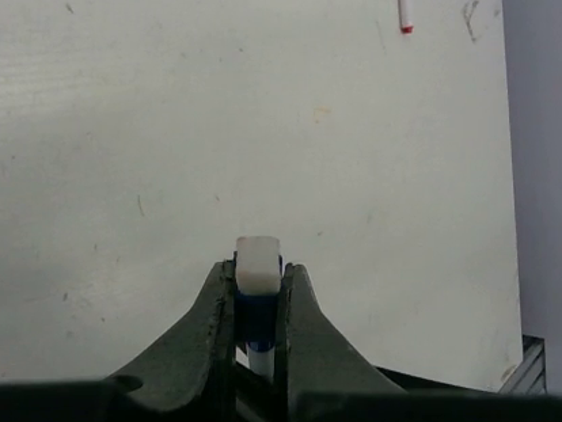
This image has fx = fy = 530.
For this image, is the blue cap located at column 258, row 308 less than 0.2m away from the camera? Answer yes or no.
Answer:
Yes.
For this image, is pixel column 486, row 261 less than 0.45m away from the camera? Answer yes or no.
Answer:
No.
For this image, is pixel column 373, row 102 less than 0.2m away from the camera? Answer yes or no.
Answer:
No.
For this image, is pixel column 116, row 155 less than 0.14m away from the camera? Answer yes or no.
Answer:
No.
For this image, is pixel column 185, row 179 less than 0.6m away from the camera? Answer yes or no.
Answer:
Yes.
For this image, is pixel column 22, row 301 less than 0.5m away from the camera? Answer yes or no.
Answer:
Yes.
